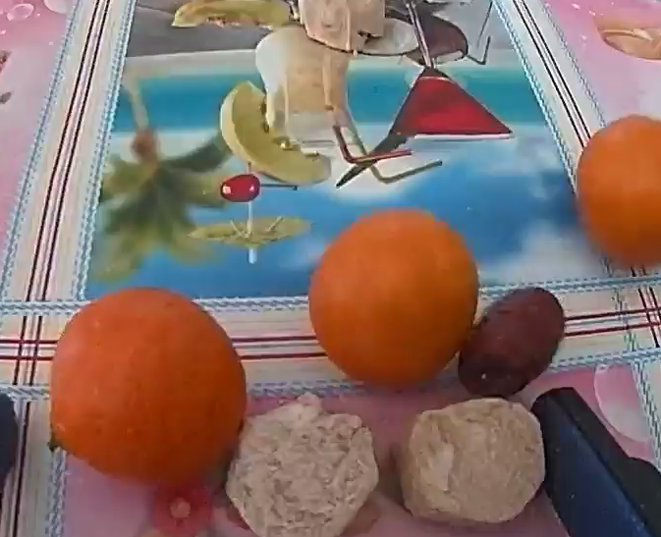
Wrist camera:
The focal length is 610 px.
How far does the dark red date @ (511, 342) lie from the point of view of this shot?
(1) 182 mm
(2) 107 mm

2

how far the beige chunk @ (343, 10) from the point at (283, 229)
(1) 36 mm
(2) 237 mm
(3) 68 mm
(4) 127 mm

3

Could you estimate how much farther the beige chunk @ (343, 10) is from the camera than the point at (27, 413)?
(1) 51 mm
(2) 75 mm

1

is the point at (6, 5) closer than 90 mm to the camera
(1) Yes
(2) No

2

between the point at (200, 369) and the point at (362, 22) which is further from camera
(1) the point at (200, 369)
(2) the point at (362, 22)

2

Could you estimate how far the point at (210, 166) is from the camera?
(1) 306 mm
(2) 64 mm
(3) 141 mm
(4) 667 mm

3

What's the spatial distance between the point at (210, 166) and the dark red date @ (511, 342)?
(1) 80 mm
(2) 149 mm

1

